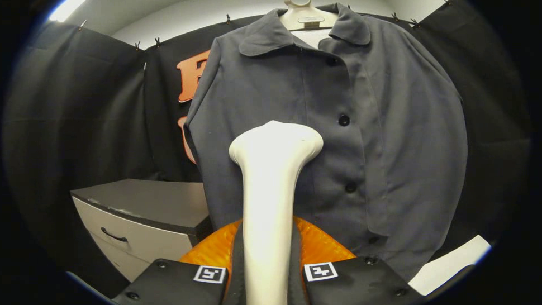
Judging by eye, the shirt at (328,143) is 8.5in from the camera.
In this image, the depth of the point at (347,181) is roughly 8.4in.
From the lens, the point at (413,200) is about 7.6in away.
distance from the point at (413,200) to the point at (326,100) is roughly 8.1in
